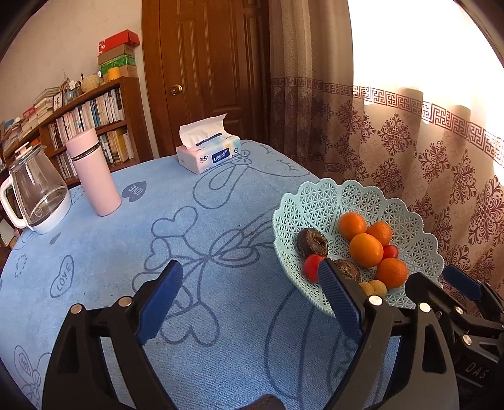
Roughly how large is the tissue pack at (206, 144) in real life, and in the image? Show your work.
Actual size ≈ 14.2 cm
Endpoints: (176, 154), (236, 135)
Apparent size = √((236 − 176)² + (154 − 135)²) = 63 px
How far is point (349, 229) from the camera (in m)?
0.218
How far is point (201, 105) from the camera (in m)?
1.085
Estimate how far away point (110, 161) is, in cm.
100.0
